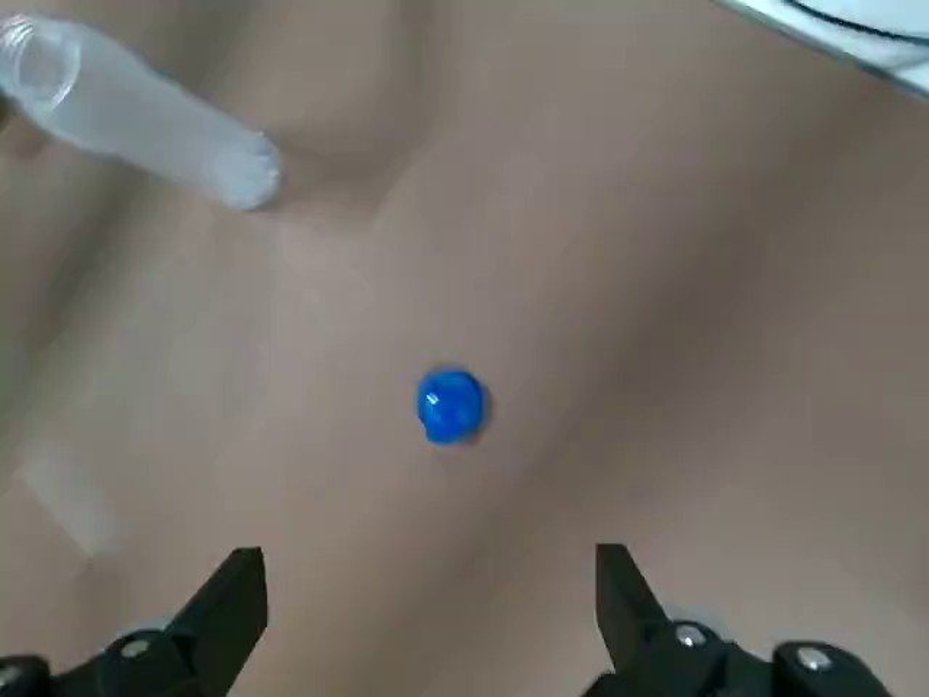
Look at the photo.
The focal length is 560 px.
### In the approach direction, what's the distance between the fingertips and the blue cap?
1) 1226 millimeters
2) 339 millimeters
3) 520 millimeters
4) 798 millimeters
2)

